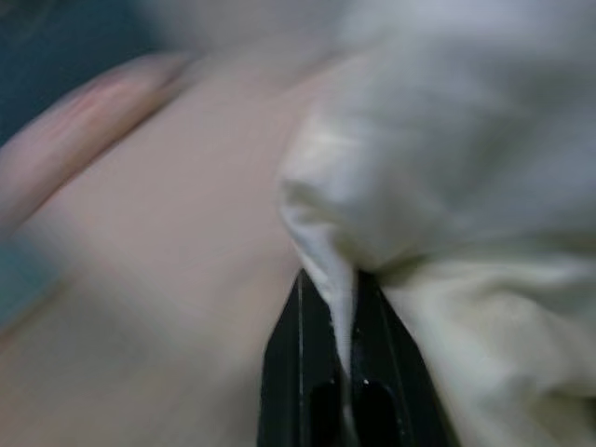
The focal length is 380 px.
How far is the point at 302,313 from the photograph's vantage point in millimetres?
76

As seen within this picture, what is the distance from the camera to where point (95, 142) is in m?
0.862

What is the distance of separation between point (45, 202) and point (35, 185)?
4.3 centimetres

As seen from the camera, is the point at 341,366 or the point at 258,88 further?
the point at 258,88

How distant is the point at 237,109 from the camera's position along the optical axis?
0.857 metres

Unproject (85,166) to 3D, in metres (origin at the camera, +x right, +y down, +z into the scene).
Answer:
(-0.488, -0.117, 0.868)

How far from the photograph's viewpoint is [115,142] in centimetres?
88.0

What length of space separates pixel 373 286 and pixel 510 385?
0.031 meters

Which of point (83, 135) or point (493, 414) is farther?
point (83, 135)

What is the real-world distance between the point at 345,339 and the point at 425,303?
0.024m

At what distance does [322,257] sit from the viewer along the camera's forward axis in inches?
3.50

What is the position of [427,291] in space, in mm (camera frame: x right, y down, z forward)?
(30, 17, 86)

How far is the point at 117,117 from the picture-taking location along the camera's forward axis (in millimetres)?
872

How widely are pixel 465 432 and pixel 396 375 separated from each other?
0.019 meters

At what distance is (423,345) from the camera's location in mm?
78

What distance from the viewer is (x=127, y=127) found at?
2.863ft

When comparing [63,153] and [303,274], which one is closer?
[303,274]

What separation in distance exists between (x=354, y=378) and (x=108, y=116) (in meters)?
0.957

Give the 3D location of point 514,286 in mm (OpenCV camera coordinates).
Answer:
(49, 16, 84)

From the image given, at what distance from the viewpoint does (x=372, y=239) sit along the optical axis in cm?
8.2
